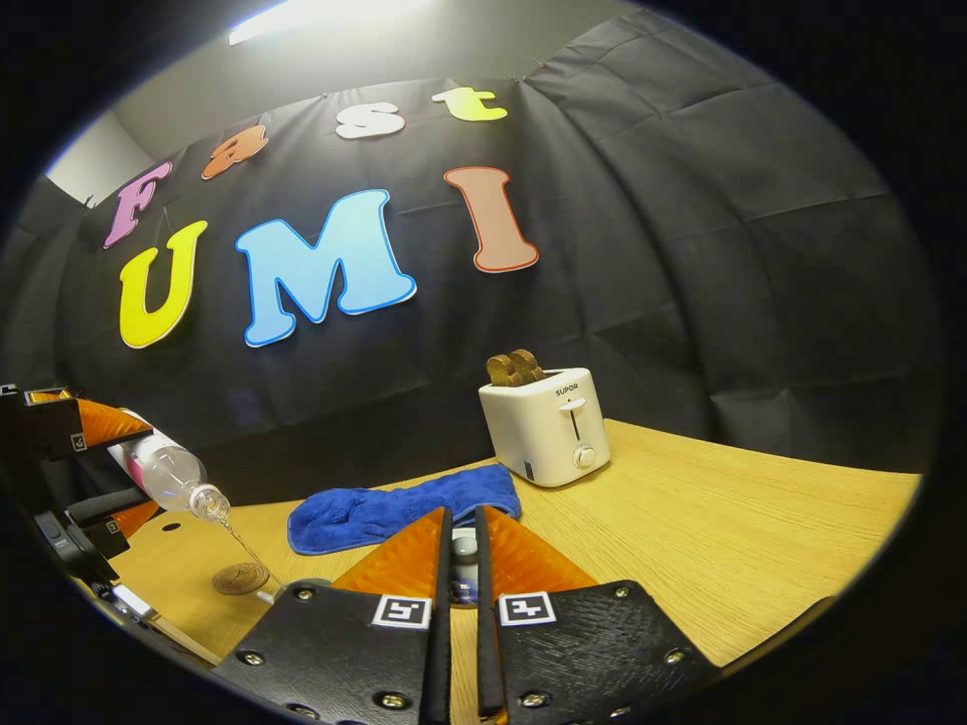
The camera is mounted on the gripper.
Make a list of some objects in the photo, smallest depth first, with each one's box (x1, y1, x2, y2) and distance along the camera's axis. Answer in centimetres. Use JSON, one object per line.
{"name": "white toaster", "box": [478, 368, 610, 487], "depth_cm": 40.8}
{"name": "blue cloth", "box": [287, 464, 521, 555], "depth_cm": 41.7}
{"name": "blue letter M", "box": [236, 189, 416, 347], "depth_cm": 64.2}

